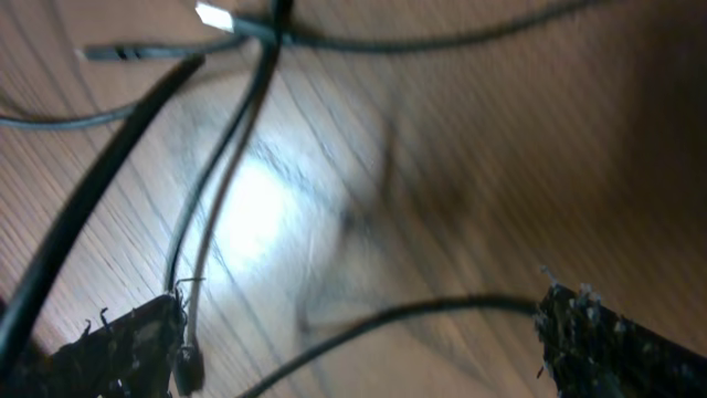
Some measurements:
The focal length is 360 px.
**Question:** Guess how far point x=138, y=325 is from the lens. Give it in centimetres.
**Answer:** 7.7 centimetres

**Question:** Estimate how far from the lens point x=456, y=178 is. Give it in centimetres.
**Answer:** 14.5 centimetres

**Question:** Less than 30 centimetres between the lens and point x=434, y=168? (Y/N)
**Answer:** Y

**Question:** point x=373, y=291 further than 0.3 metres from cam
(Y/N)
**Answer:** N

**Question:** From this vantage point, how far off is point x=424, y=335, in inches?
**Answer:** 6.3 inches

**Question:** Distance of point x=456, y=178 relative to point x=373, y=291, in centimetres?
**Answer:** 6.1 centimetres

